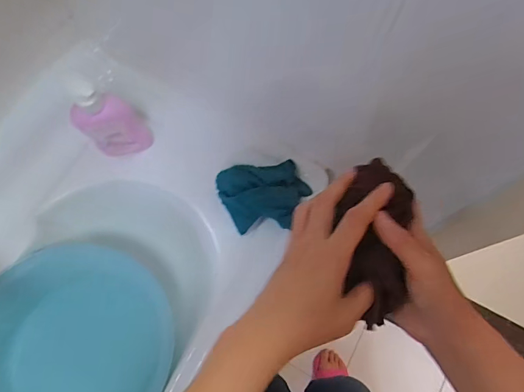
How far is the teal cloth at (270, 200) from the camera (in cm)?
56.2
